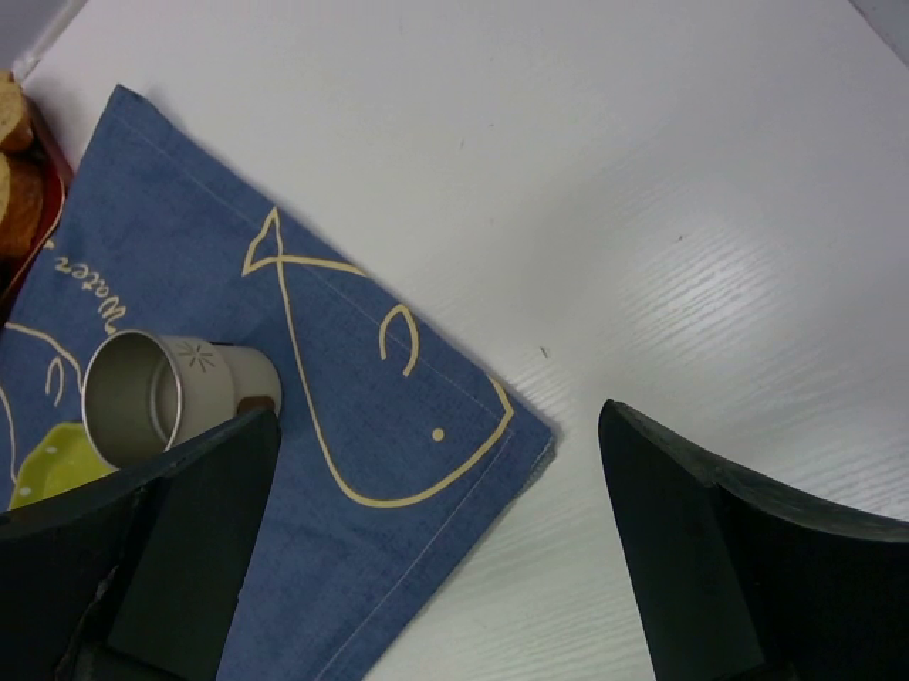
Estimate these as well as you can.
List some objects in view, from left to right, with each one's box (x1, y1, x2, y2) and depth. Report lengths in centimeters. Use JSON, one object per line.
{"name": "blue cloth placemat", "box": [0, 88, 553, 681], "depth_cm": 31.0}
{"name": "bread slice", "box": [0, 155, 43, 258], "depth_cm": 45.7}
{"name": "red tray", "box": [0, 101, 72, 323], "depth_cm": 45.7}
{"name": "yellow-green plastic object", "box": [9, 423, 114, 509], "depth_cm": 42.0}
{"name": "metal cup", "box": [82, 329, 281, 468], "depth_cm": 33.1}

